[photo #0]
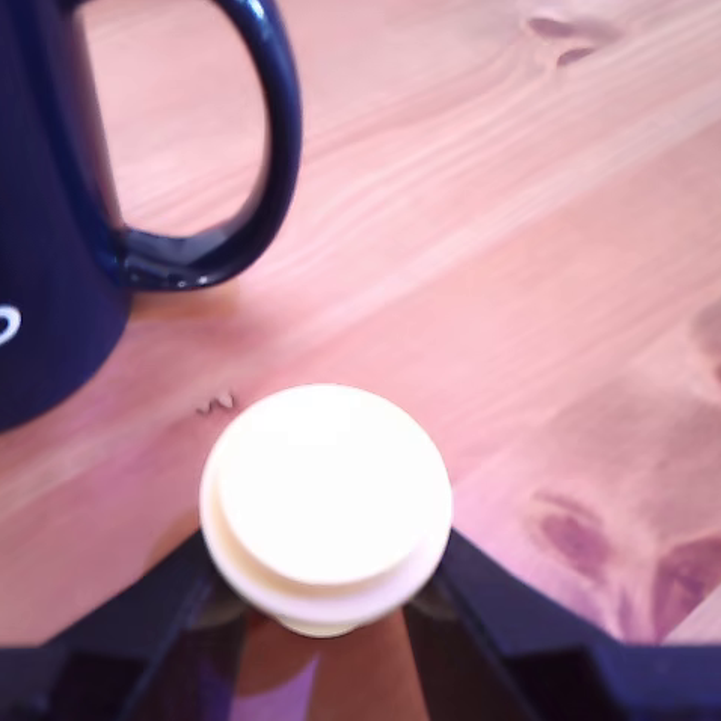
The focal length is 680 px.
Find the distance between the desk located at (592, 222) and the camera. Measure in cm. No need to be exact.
19
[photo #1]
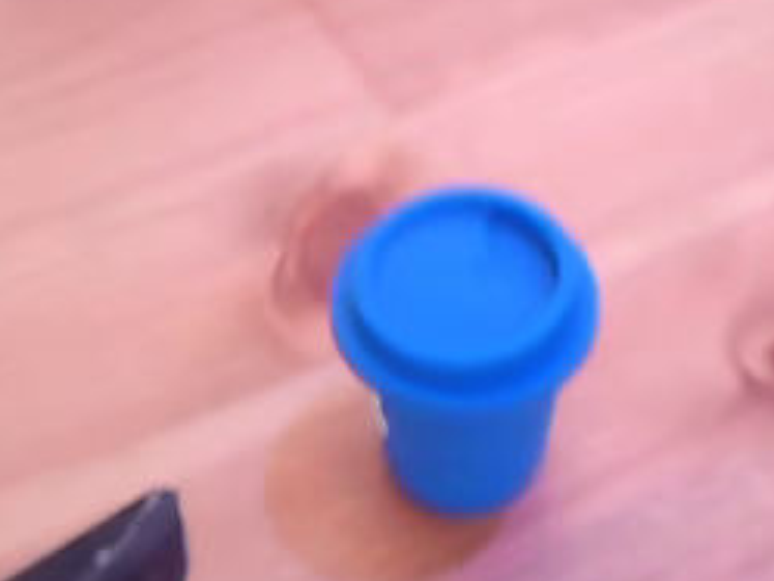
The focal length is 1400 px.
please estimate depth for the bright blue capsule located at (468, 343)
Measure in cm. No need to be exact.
18
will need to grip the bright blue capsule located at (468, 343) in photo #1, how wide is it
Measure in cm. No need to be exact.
3
